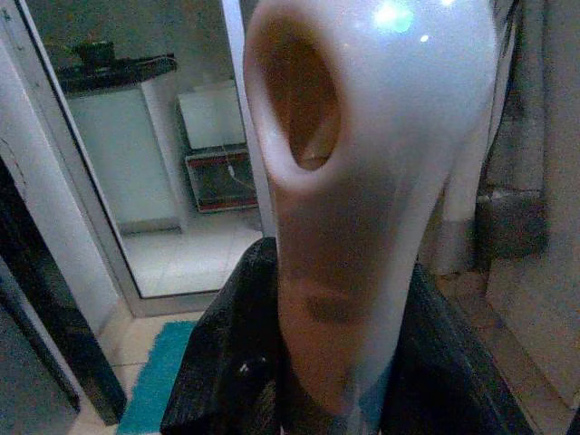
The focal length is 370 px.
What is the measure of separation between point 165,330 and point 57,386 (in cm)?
27.5

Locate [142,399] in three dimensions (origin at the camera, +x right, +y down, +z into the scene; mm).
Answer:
(-352, 418, 855)

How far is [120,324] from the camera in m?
1.01

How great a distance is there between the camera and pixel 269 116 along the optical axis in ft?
0.20

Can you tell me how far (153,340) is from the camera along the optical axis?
0.99 m

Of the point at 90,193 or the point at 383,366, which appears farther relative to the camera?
the point at 90,193

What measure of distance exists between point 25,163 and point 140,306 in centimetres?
47.7

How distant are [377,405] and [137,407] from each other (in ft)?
3.12

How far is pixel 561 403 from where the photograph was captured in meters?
0.71

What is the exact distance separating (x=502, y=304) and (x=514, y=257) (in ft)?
0.53

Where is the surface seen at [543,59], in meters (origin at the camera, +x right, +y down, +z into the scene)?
(0.435, -0.280, 0.637)

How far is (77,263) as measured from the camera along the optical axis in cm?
87.8

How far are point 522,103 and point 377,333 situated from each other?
2.529 feet

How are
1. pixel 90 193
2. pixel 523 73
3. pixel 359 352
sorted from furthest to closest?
pixel 90 193 > pixel 523 73 > pixel 359 352

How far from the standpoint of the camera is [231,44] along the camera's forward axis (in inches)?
28.87

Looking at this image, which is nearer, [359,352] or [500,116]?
[359,352]

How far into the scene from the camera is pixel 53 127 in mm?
814

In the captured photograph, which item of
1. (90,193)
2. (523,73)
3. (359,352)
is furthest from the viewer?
(90,193)

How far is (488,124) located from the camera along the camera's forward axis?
71.0cm

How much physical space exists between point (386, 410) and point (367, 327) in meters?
0.02

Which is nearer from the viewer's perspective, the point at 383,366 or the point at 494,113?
the point at 383,366

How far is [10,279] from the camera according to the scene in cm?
68.3

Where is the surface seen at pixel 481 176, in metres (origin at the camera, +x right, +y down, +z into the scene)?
(0.391, -0.090, 0.762)
